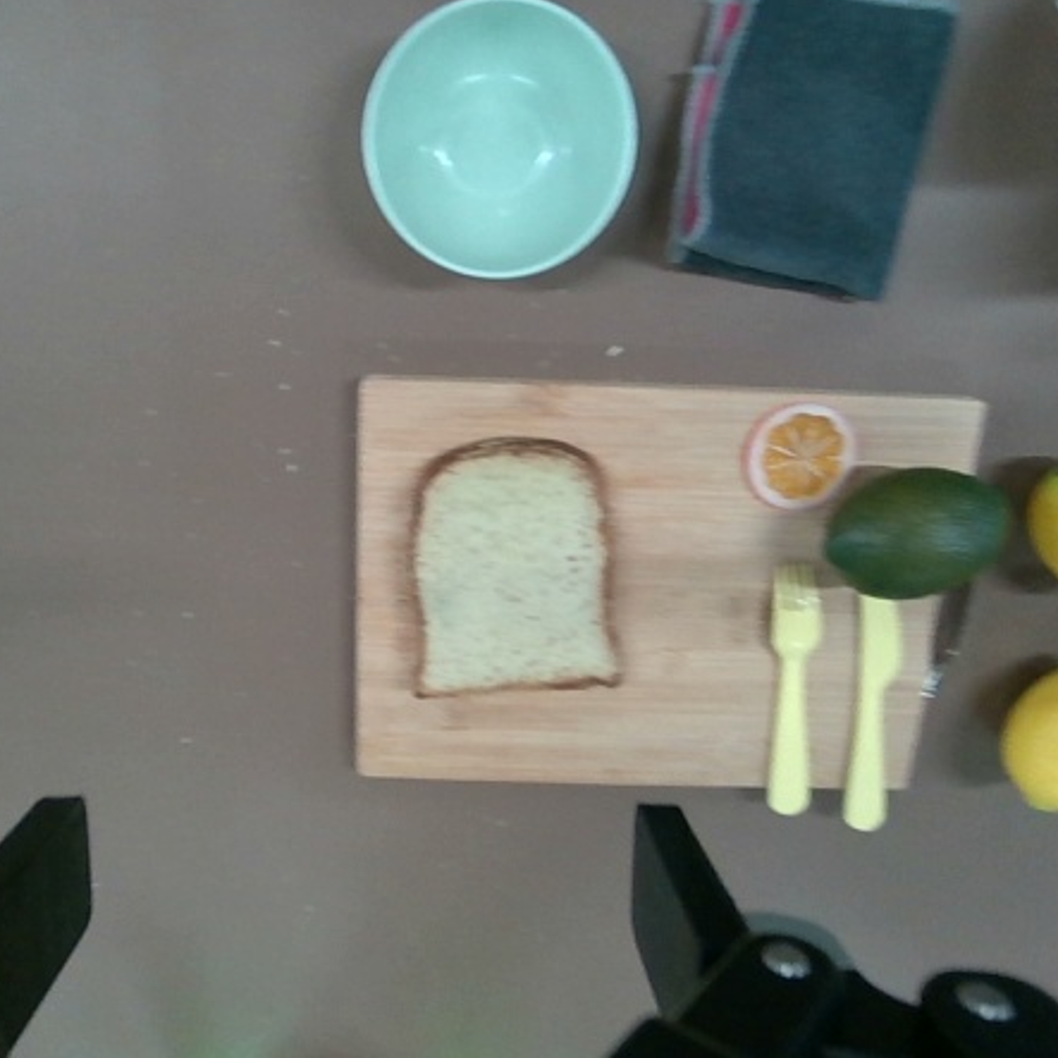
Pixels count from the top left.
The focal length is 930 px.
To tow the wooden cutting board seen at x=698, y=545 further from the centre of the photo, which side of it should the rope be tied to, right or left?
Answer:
right
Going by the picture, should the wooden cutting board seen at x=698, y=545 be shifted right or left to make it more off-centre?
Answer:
right
